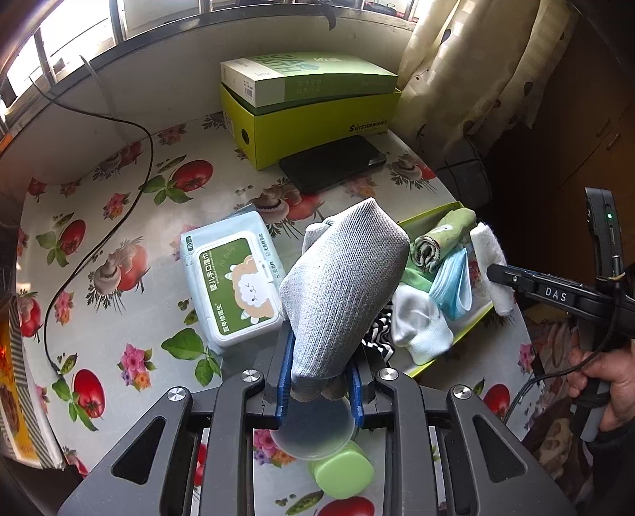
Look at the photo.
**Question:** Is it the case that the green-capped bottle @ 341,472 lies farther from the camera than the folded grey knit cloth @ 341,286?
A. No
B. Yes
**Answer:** B.

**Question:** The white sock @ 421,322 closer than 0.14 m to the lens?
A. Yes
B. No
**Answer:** B.

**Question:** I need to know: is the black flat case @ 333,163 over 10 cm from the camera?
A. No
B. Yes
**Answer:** B.

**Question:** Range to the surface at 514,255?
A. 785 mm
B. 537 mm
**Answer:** A.

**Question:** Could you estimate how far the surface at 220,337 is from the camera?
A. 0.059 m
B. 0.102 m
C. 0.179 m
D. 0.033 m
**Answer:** C.

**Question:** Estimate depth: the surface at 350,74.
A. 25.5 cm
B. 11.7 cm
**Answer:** A.

